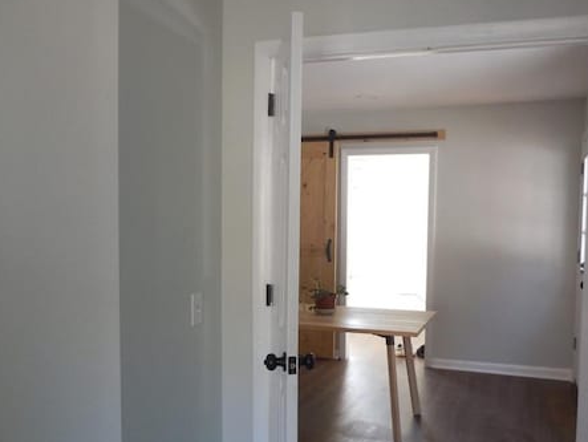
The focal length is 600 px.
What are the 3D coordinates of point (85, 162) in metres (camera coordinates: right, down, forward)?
(-0.66, -0.18, 1.92)

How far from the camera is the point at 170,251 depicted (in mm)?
2170

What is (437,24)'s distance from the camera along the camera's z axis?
2285 millimetres

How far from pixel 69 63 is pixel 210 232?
842 mm

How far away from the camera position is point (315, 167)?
6.15 metres

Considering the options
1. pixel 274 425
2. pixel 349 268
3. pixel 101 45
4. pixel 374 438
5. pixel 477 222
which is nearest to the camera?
pixel 101 45

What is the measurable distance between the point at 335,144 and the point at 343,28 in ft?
12.1

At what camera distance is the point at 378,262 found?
753cm

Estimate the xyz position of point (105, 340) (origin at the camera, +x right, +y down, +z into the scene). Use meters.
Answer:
(-0.60, 0.38, 1.90)

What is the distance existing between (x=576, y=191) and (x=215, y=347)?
13.1 feet

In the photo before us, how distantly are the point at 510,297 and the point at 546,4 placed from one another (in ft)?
12.3

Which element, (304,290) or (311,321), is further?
(304,290)

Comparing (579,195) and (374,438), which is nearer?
(374,438)

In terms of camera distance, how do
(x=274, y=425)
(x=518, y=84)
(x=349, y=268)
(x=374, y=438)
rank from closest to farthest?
(x=274, y=425)
(x=374, y=438)
(x=518, y=84)
(x=349, y=268)

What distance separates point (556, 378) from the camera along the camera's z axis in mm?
5299

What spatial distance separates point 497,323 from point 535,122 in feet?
5.98

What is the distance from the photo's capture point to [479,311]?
5565 millimetres

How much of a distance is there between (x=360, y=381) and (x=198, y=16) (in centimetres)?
378

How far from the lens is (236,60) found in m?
2.54

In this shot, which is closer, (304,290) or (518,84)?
(518,84)

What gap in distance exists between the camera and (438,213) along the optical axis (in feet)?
18.7

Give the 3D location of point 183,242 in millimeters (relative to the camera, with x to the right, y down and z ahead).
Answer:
(-413, 81, 2260)

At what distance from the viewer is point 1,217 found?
205cm
